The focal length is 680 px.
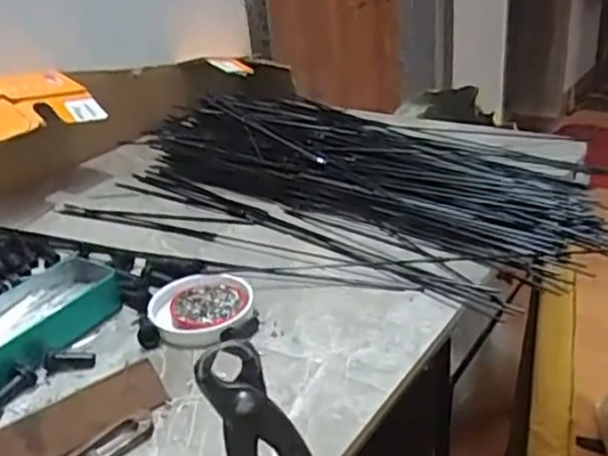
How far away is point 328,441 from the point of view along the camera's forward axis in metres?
0.460

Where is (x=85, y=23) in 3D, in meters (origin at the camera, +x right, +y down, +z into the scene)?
(-0.444, -0.416, 1.397)

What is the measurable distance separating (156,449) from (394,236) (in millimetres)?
332

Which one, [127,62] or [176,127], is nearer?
[176,127]

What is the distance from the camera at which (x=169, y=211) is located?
0.812 m

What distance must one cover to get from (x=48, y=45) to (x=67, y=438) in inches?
49.45

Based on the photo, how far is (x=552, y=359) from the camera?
1.226m

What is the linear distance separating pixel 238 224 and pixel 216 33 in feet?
2.187

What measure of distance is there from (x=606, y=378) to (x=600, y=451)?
33.0 centimetres

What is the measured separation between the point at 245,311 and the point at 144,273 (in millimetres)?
135

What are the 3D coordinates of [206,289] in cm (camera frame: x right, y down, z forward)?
(-8.8, 5.5, 62.1)

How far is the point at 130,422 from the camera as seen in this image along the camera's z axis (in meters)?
0.482

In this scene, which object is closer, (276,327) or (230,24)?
(276,327)

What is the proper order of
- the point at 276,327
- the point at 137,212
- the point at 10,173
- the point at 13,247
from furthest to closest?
the point at 10,173, the point at 137,212, the point at 13,247, the point at 276,327

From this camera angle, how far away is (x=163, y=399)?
506 mm

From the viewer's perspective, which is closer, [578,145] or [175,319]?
[175,319]

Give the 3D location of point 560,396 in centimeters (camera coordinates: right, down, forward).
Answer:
(48.1, 31.7, 127.4)

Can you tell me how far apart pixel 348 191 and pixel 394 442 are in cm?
36.1

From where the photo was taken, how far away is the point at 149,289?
2.113 feet

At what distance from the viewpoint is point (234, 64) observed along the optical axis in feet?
3.636

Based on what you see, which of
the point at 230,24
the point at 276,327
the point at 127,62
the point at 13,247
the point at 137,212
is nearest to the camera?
the point at 276,327

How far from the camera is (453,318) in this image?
0.573 m

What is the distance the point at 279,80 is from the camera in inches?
44.53
